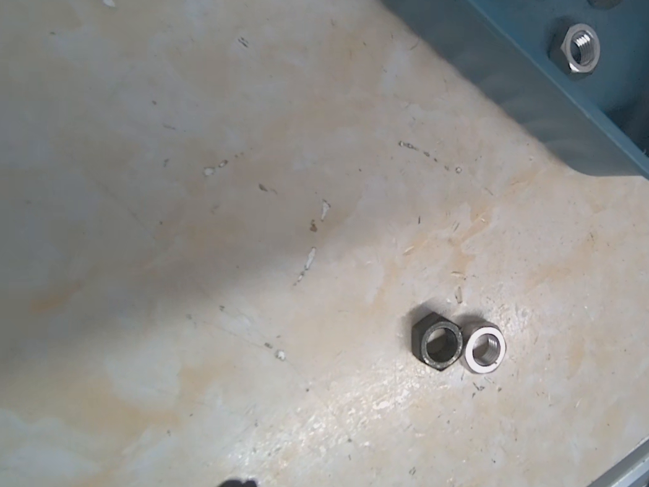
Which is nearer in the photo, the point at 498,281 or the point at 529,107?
the point at 529,107

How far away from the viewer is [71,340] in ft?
0.623

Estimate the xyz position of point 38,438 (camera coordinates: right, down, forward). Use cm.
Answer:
(-10.3, 6.9, 19.1)

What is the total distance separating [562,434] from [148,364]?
0.221 metres

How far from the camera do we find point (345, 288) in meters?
0.201

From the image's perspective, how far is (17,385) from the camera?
0.620 feet

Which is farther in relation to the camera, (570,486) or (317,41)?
(570,486)

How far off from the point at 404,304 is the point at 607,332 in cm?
13.6

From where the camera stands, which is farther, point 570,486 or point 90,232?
point 570,486

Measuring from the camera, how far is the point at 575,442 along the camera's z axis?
0.732 feet

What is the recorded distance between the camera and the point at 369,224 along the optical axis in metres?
0.200

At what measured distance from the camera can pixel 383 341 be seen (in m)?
0.204

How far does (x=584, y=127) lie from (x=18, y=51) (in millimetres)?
210

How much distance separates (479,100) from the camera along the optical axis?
0.203 meters

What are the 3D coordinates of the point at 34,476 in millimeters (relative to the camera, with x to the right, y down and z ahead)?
(-105, 83, 192)

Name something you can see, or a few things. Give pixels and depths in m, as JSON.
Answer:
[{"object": "desktop", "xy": [87, 153], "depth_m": 0.186}]

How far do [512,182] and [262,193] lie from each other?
0.126 metres

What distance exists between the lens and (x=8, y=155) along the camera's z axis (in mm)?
184
